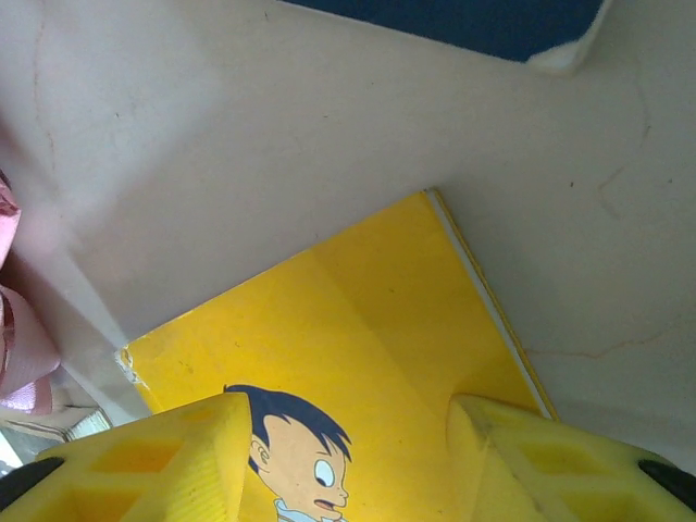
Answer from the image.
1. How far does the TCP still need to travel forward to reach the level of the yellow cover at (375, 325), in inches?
About 0.5 inches.
